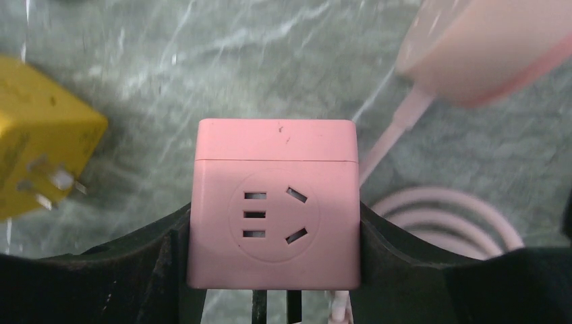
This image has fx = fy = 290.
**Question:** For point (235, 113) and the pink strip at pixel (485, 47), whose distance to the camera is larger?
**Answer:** I think point (235, 113).

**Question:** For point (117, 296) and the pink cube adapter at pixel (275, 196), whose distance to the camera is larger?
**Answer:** I think the pink cube adapter at pixel (275, 196).

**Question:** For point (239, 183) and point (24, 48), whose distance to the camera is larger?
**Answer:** I think point (24, 48).

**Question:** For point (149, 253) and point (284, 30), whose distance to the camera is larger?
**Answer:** I think point (284, 30).

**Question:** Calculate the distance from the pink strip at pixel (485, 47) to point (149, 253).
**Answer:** ~10.7 cm

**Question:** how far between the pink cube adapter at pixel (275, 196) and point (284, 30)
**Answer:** Best guess: 9.7 cm.

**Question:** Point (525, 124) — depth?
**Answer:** It's roughly 15.5 cm from the lens.

